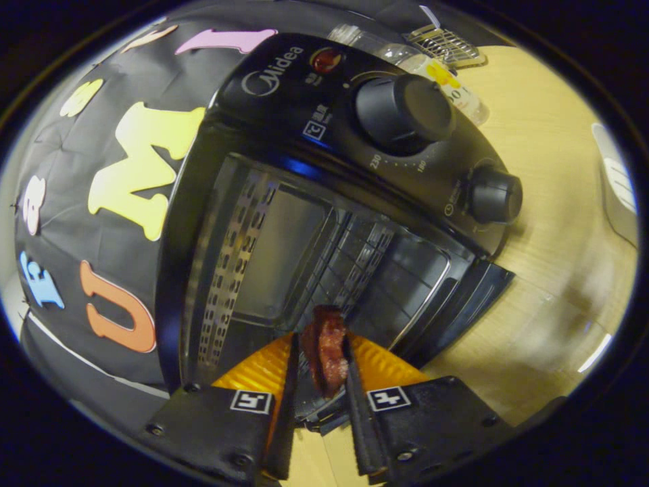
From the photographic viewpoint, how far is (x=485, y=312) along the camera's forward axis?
0.401 ft

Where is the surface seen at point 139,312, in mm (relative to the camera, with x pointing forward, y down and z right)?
(406, 215, -515)

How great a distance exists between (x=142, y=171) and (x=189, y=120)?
17.7 cm

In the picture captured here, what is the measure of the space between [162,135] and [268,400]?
1.890 ft

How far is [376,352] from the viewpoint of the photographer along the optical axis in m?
0.10

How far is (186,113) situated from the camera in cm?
33.3

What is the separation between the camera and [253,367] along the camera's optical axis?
0.254ft

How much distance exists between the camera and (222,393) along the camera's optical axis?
48mm

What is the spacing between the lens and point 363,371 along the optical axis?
7.7 cm

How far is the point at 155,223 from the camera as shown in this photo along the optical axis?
388 mm

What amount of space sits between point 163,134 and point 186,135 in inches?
2.83

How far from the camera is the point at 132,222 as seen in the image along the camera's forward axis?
1.199 ft

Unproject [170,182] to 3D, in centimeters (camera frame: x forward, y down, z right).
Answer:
(37.7, -16.0, -34.5)

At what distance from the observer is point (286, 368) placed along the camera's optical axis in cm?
8.0

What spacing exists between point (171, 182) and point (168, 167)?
0.04 m

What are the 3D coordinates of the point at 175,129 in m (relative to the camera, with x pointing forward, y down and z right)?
(0.340, -0.306, -0.337)
